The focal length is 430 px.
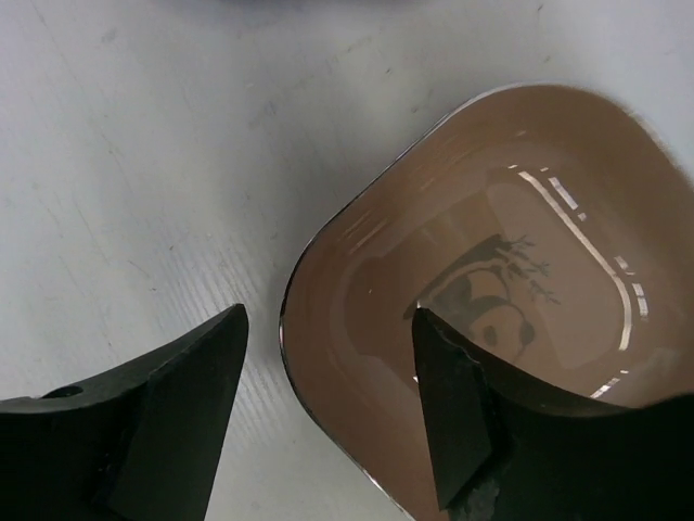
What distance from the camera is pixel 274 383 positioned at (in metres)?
0.174

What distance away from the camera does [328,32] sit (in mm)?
155

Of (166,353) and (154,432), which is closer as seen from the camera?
(154,432)

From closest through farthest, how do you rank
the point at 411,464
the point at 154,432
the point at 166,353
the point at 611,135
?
the point at 154,432 < the point at 166,353 < the point at 611,135 < the point at 411,464

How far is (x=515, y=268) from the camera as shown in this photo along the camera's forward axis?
16.4cm

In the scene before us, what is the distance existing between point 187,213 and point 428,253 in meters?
0.095

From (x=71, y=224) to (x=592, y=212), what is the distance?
0.657ft

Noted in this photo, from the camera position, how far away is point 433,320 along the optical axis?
0.128m

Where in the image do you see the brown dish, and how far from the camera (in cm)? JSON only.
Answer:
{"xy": [510, 217], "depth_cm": 16.1}

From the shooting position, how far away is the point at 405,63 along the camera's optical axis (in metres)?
0.157

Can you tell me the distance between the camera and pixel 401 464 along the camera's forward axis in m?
0.171

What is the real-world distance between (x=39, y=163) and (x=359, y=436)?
0.540 ft

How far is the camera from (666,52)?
0.513 ft

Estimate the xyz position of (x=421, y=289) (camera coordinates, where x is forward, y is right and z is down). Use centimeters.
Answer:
(16.6, 2.9, 0.9)

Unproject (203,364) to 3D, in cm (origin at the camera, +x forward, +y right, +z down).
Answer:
(10.1, -3.5, 2.3)

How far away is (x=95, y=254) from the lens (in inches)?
6.55

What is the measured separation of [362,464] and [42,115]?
185 mm

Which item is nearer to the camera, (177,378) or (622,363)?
(177,378)
